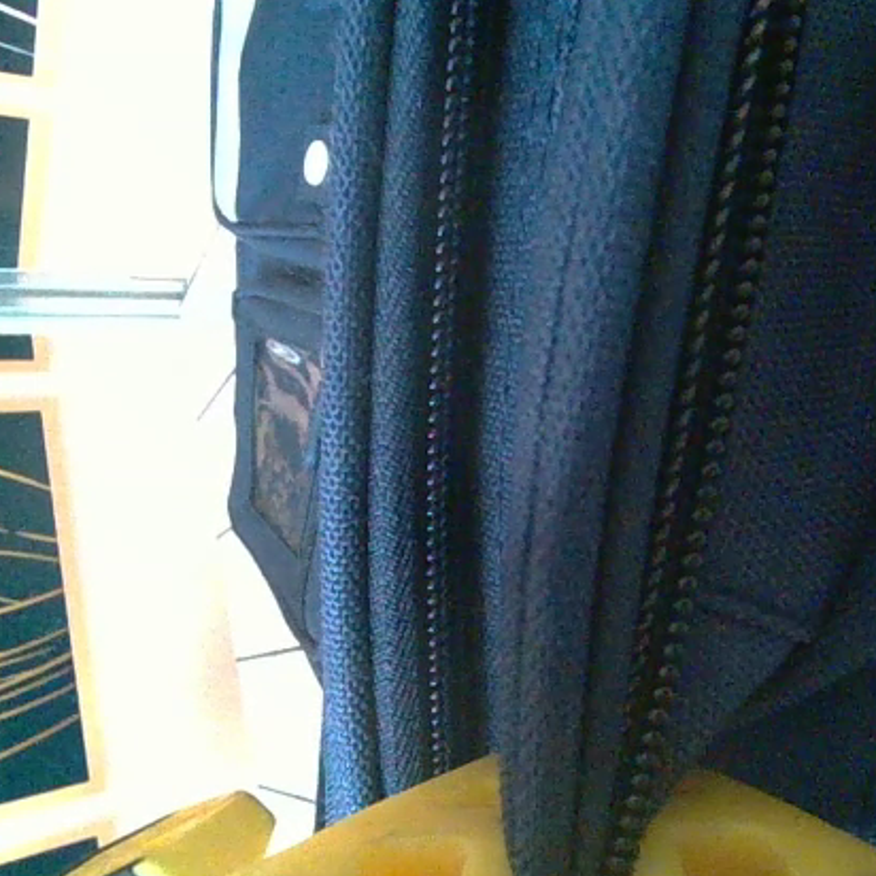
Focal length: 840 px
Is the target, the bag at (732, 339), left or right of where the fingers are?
Right
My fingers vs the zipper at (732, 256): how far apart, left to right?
0.011 m to the right
